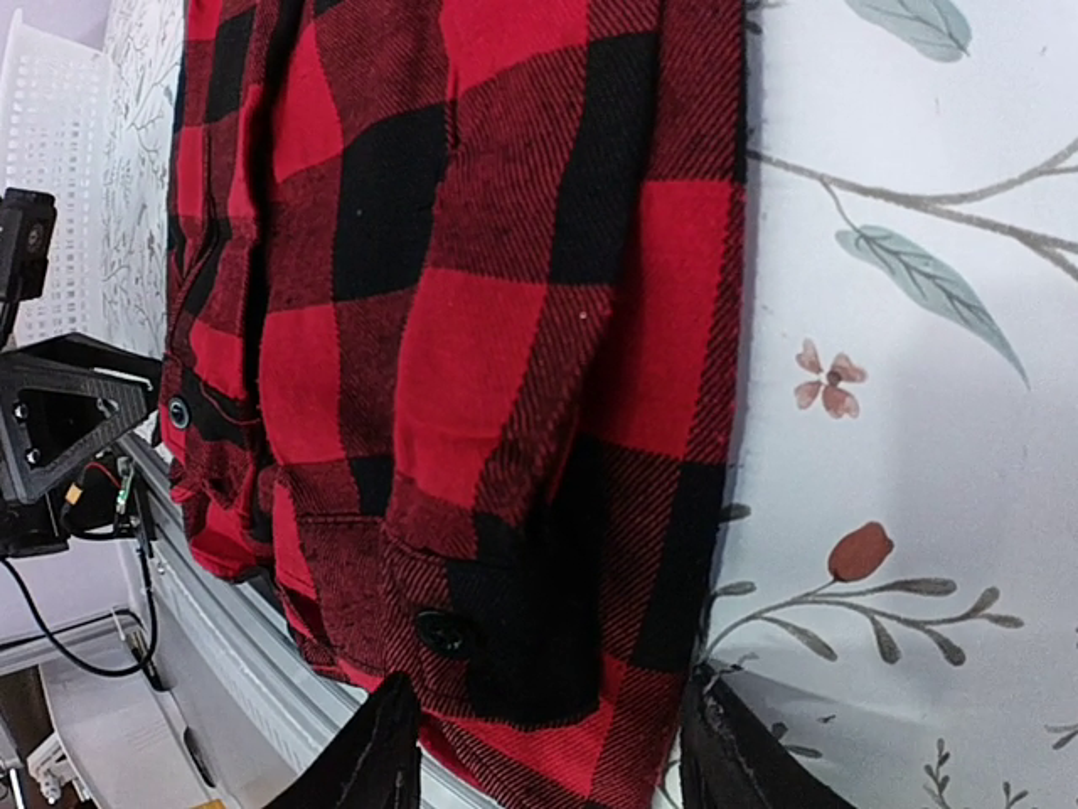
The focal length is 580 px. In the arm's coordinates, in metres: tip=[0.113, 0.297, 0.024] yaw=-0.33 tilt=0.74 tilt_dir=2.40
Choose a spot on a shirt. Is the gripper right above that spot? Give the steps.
Shirt: at (458, 214)
Where the gripper would land: (549, 695)
Error right in the picture ~ -0.016 m
Error up in the picture ~ 0.082 m
Picture right, in the arm's axes = (cos(yaw), sin(yaw)) = (cos(-0.33), sin(-0.33)) = (0.946, -0.324)
Picture up, in the arm's axes = (-sin(yaw), cos(yaw)) = (0.324, 0.946)
Move = error right * picture right + error up * picture up = -0.016 * (0.946, -0.324) + 0.082 * (0.324, 0.946) = (0.011, 0.083) m
Target = tip + move = (0.113, 0.297) + (0.011, 0.083) = (0.124, 0.380) m
Distance to move = sqrt(0.011**2 + 0.083**2) = 0.084 m
Lined up (within 0.02 m)? 0.084 >= 0.02, so no
